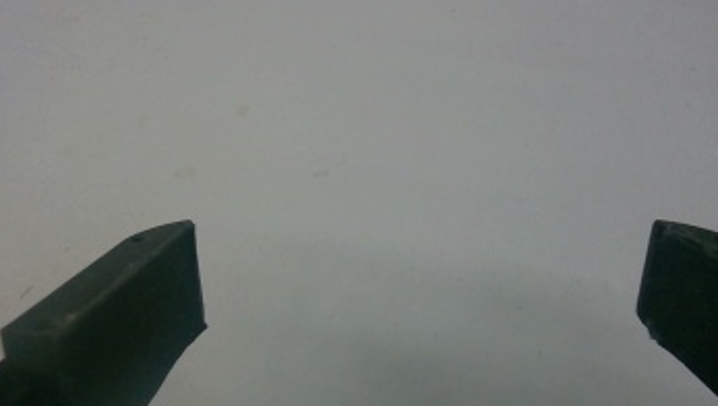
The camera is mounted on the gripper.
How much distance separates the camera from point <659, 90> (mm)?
Close to 204 millimetres.
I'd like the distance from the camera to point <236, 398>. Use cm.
I'd say 13.7 centimetres.
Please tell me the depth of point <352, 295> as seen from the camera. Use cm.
It's roughly 15.4 centimetres from the lens.
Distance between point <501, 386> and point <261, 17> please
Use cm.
Approximately 23.0 centimetres.
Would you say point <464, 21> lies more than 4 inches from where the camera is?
yes
